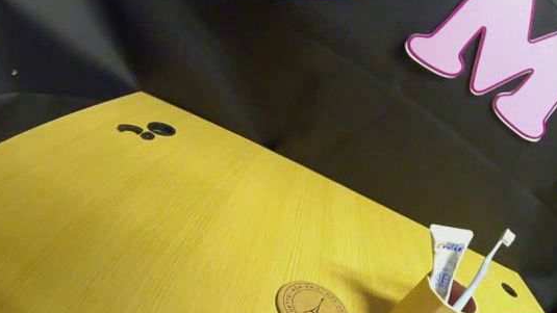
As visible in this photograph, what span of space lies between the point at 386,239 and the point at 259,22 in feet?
1.618

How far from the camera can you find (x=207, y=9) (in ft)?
1.808

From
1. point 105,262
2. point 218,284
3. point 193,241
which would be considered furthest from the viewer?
point 193,241

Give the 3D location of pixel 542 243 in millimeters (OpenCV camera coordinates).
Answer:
(659, 222, 616)

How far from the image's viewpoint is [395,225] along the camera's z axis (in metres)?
0.617

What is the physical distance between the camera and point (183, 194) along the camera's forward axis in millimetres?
416

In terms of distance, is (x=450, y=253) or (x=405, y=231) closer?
(x=450, y=253)

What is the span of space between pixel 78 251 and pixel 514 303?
2.528 feet

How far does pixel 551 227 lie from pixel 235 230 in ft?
2.413

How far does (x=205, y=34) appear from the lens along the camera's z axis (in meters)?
0.578

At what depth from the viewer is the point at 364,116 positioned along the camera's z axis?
0.603 m

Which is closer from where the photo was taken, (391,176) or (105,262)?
(105,262)

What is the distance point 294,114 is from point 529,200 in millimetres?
556

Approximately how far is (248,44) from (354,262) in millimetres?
456

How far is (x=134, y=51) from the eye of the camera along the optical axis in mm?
604

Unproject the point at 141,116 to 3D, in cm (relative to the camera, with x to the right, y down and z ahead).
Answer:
(-25.3, -9.1, 57.6)

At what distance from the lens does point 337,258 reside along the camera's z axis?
42.5 centimetres

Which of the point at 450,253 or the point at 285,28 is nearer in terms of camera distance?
the point at 450,253

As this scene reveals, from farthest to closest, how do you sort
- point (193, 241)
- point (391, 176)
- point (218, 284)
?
point (391, 176)
point (193, 241)
point (218, 284)

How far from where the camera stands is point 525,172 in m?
0.562

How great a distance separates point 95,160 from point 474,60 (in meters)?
0.620

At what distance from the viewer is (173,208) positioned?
0.380m

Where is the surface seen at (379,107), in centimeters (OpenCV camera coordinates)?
(17.9, -10.7, 58.8)
